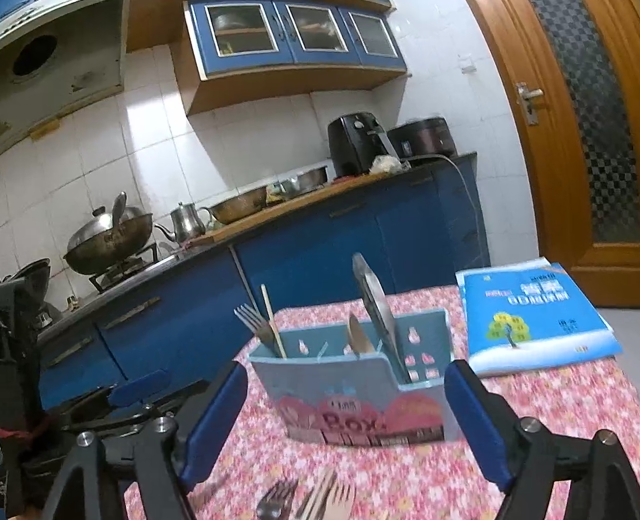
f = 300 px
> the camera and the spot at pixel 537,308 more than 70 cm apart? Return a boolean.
false
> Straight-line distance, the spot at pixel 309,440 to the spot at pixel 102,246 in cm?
70.0 cm
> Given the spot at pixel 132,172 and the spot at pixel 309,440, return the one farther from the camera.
the spot at pixel 132,172
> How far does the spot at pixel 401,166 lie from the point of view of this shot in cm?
102.5 cm
